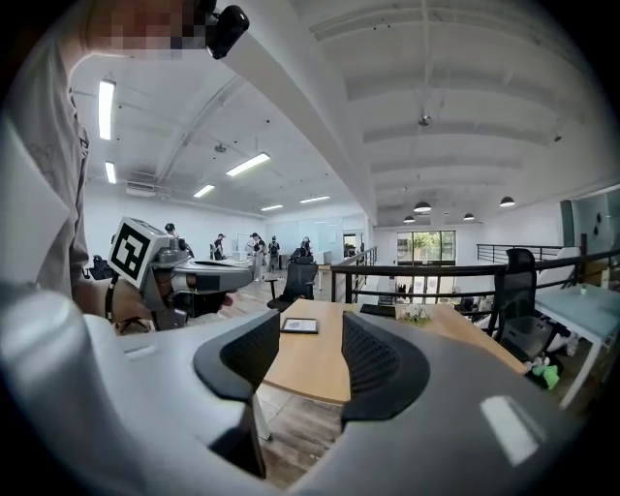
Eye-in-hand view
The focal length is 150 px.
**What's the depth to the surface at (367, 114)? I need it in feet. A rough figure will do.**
~7 ft

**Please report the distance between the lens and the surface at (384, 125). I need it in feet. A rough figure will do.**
~8 ft

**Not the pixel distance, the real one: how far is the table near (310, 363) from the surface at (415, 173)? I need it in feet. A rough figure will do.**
~20 ft

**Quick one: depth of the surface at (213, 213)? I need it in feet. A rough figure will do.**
~18 ft

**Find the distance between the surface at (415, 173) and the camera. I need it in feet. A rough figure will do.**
~14 ft

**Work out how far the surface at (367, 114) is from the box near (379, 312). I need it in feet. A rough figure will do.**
~11 ft

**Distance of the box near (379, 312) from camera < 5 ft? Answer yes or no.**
Yes

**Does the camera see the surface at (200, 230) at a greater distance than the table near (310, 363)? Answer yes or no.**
Yes

